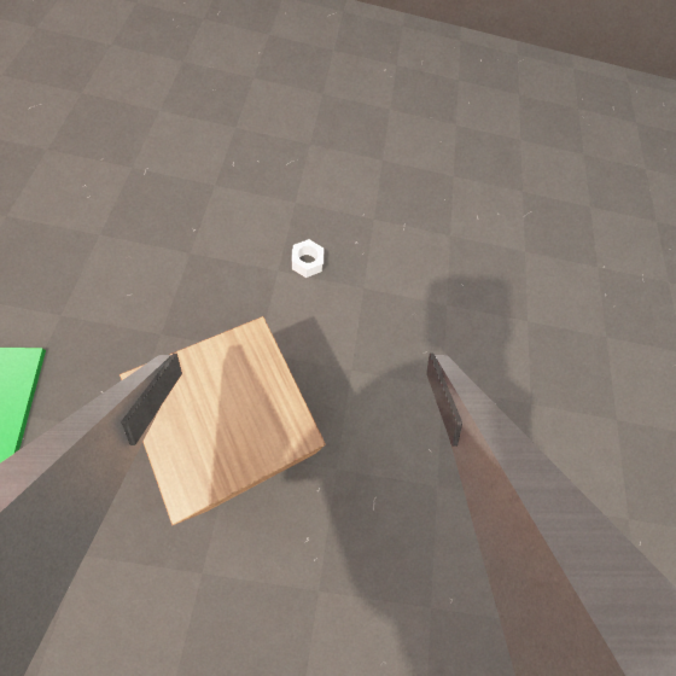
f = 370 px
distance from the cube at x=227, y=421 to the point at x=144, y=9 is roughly 30.9 cm
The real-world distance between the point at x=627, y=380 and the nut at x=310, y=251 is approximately 18.6 cm.
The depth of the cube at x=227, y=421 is 12.0 cm.
